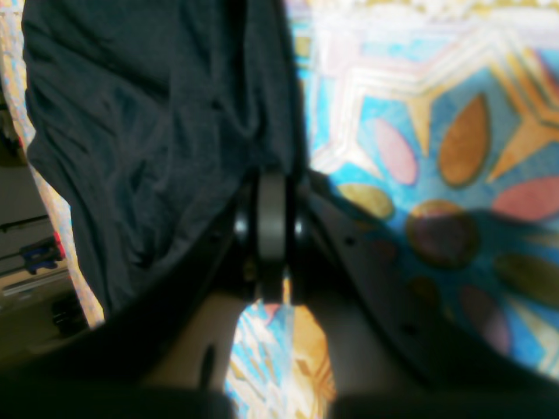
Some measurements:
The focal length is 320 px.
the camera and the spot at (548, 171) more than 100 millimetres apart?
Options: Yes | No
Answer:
No
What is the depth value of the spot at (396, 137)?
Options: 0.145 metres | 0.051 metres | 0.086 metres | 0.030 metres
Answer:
0.086 metres
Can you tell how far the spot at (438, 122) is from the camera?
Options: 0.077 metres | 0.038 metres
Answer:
0.077 metres
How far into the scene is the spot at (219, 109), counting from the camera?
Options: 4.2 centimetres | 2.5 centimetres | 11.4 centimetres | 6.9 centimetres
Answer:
11.4 centimetres
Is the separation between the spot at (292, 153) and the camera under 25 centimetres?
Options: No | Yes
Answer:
Yes
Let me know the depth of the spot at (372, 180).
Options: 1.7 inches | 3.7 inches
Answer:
3.7 inches
